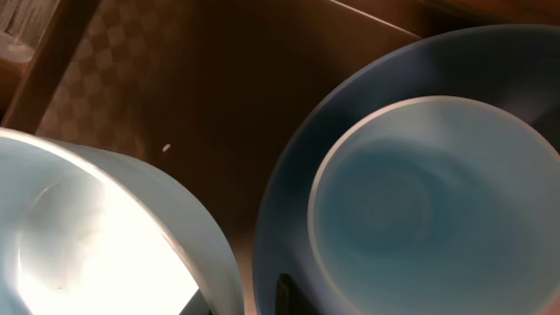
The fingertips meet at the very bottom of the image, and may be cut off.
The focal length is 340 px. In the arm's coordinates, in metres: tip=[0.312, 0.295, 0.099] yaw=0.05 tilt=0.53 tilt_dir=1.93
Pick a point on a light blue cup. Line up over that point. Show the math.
Light blue cup: at (468, 194)
Spot straight below the gripper: (240, 304)
Error right in the picture: about 0.087 m
Error up in the picture: about 0.033 m
Picture right, in the arm's axes = (cos(yaw), sin(yaw)) = (cos(0.05), sin(0.05)) = (0.999, 0.050)
Picture up, in the arm's axes = (-sin(yaw), cos(yaw)) = (-0.050, 0.999)
Move = error right * picture right + error up * picture up = 0.087 * (0.999, 0.050) + 0.033 * (-0.050, 0.999) = (0.085, 0.037) m
New position = tip + move = (0.312, 0.295) + (0.085, 0.037) = (0.397, 0.332) m
Length of the move = sqrt(0.085^2 + 0.037^2) = 0.093 m
Lined up to begin with (within 0.02 m)? 0.093 >= 0.02, so no
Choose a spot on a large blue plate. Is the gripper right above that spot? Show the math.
Large blue plate: at (500, 64)
Spot straight below the gripper: (240, 304)
Error right in the picture: about 0.103 m
Error up in the picture: about 0.089 m
Picture right, in the arm's axes = (cos(yaw), sin(yaw)) = (cos(0.05), sin(0.05)) = (0.999, 0.050)
Picture up, in the arm's axes = (-sin(yaw), cos(yaw)) = (-0.050, 0.999)
Move = error right * picture right + error up * picture up = 0.103 * (0.999, 0.050) + 0.089 * (-0.050, 0.999) = (0.098, 0.094) m
New position = tip + move = (0.312, 0.295) + (0.098, 0.094) = (0.410, 0.389) m
Length of the move = sqrt(0.098^2 + 0.094^2) = 0.136 m
Lined up (within 0.02 m)? 0.136 >= 0.02, so no
